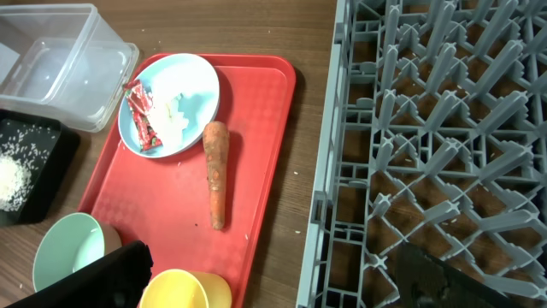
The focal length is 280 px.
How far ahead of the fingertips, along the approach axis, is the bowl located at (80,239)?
24.8 cm

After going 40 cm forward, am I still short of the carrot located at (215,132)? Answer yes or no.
no

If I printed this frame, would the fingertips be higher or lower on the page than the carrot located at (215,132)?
lower

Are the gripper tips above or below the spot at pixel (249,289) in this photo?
above

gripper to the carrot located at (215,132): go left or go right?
left

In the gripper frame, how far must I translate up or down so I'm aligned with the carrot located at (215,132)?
down: 5.8 cm

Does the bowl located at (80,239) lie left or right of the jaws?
left

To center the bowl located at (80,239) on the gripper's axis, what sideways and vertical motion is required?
left: 28.8 cm and down: 21.9 cm

